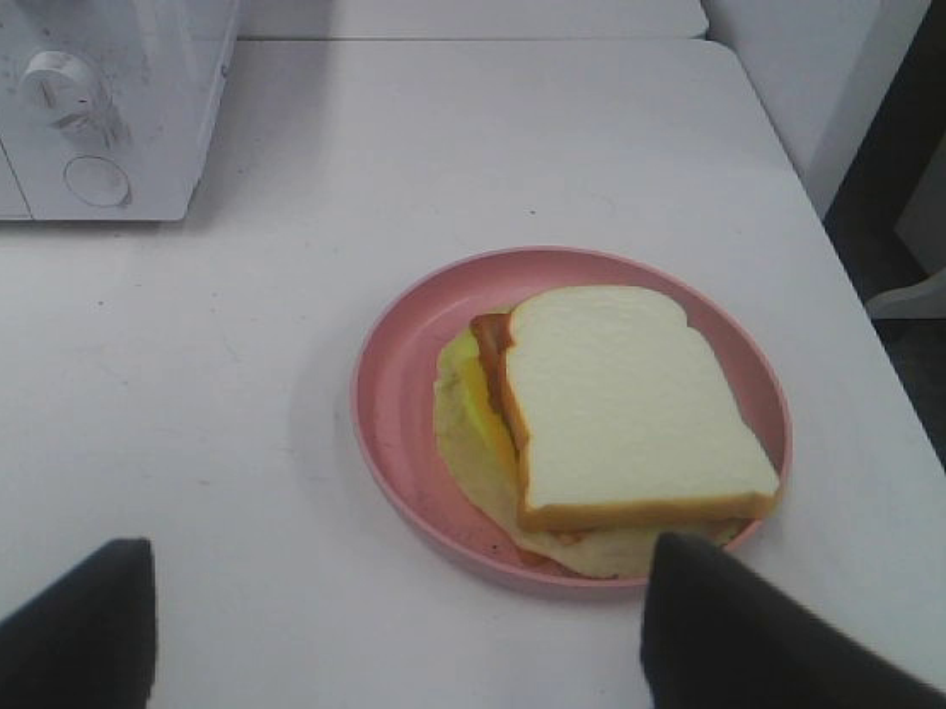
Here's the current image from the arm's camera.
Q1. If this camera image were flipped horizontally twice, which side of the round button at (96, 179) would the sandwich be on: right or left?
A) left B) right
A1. B)

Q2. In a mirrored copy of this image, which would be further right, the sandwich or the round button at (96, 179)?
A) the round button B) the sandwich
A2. A)

